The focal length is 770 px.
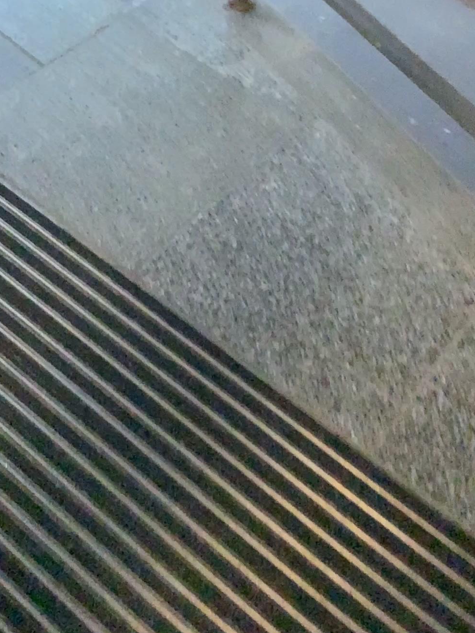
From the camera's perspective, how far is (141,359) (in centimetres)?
134

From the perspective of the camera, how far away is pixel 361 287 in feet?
4.74

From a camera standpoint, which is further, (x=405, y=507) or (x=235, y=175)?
(x=235, y=175)

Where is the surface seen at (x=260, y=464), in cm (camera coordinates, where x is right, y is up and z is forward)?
(4, -23, 125)

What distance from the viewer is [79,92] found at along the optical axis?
168 centimetres

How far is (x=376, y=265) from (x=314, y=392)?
300 millimetres

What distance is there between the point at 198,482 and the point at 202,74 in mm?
960

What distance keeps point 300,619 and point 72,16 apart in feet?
4.68

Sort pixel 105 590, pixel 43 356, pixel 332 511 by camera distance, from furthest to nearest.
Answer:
pixel 43 356, pixel 332 511, pixel 105 590

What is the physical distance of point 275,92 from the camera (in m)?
1.72

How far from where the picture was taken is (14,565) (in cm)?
116

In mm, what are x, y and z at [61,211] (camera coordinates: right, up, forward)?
(-341, 204, 1495)

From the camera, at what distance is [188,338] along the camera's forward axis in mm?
1369

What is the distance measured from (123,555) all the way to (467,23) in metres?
3.06

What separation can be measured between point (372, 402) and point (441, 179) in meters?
0.59

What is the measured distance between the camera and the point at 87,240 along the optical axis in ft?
4.80

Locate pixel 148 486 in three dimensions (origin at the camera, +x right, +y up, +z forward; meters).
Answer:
(-0.14, -0.26, 1.23)

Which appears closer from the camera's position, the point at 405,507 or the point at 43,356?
the point at 405,507

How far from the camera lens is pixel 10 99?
5.43ft

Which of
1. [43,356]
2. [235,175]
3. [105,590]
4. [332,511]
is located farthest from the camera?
[235,175]

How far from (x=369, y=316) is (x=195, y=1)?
0.98 m

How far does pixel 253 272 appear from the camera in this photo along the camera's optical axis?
1.45 meters

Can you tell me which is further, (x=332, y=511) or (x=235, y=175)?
(x=235, y=175)
